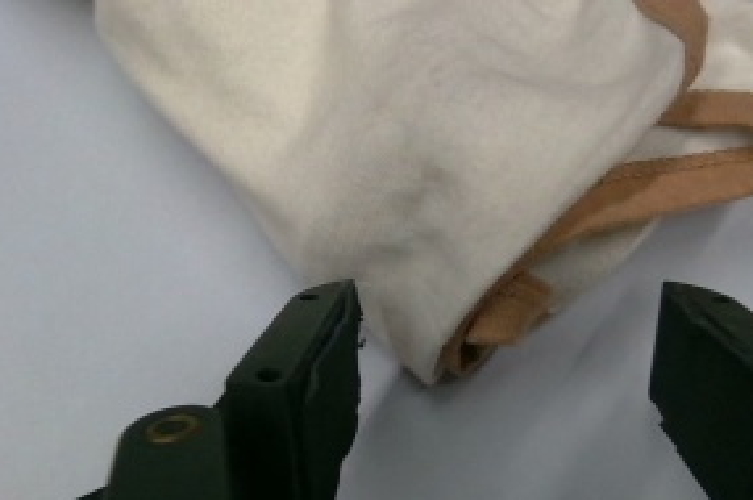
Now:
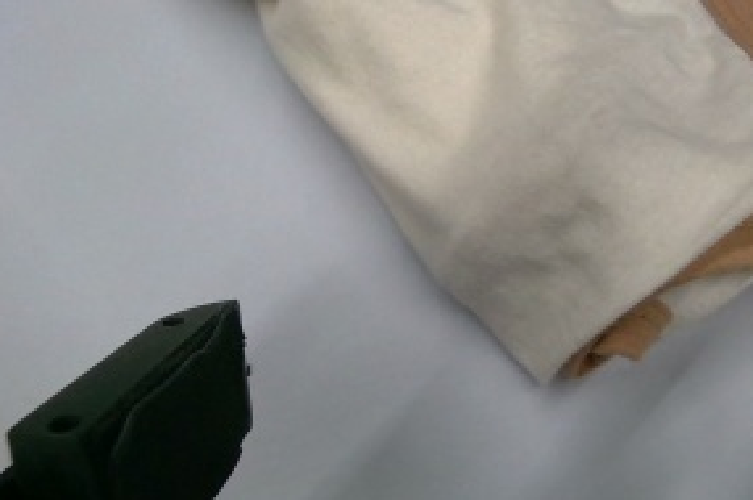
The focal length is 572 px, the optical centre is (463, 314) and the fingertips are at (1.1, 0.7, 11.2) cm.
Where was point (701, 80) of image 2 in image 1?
[565, 21]
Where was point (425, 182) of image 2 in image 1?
[265, 173]
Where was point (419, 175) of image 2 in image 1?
[259, 165]
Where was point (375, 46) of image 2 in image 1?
[196, 26]
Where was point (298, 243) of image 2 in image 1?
[161, 260]
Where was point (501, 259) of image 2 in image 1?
[355, 248]
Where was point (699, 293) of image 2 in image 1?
[581, 260]
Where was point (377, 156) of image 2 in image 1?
[215, 151]
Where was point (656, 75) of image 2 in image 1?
[512, 20]
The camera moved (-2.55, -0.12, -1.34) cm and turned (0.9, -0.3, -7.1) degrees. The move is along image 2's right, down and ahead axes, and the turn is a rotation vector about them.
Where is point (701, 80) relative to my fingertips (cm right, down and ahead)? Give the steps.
Same point in image 1: (565, 21)
Lens distortion: small
Without the rotation = (565, 21) rotated by (-0.9, 0.3, 7.1) degrees = (602, 47)
Parallax in x = 602 - 701 = -99 px
Pixels from centre = 602 - 463 = 139 px
Depth = (focal length * move right - pixels from centre * move ahead) / parallax = (572 * (-2.55) - 139 * (-1.34)) / (-99) = (-1458.6 - (-186.26)) / (-99) = -1272.34 / (-99) = 12.9 cm
Right of the camera = (x - centre x) * depth / focal length = (701 - 463) * 12.9 / 572 = 5.4 cm
Down from the camera = (y - centre y) * depth / focal length = (80 - 314) * 12.9 / 572 = -5.3 cm
From the fingertips = (right, down, depth) - fingertips = (5.4, -5.3, 12.9) - (1.1, 0.7, 11.2) = (4.3, -6.0, 1.7) cm
Would the fingertips close on that exact spot? no
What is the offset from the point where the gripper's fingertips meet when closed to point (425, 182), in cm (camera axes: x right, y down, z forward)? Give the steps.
Same point in image 1: (265, 173)
Lens distortion: small
Without the rotation = (265, 173) rotated by (-0.9, 0.3, 7.1) degrees = (287, 160)
Parallax in x = 287 - 425 = -138 px
Pixels from centre = 287 - 463 = -176 px
Depth = (focal length * move right - pixels from centre * move ahead) / parallax = (572 * (-2.55) - (-176) * (-1.34)) / (-138) = (-1458.6 - 235.84) / (-138) = -1694.44 / (-138) = 12.3 cm
Right of the camera = (x - centre x) * depth / focal length = (425 - 463) * 12.3 / 572 = -0.8 cm
Down from the camera = (y - centre y) * depth / focal length = (182 - 314) * 12.3 / 572 = -2.8 cm
From the fingertips = (right, down, depth) - fingertips = (-0.8, -2.8, 12.3) - (1.1, 0.7, 11.2) = (-1.9, -3.5, 1.1) cm
Would the fingertips close on that exact spot? no
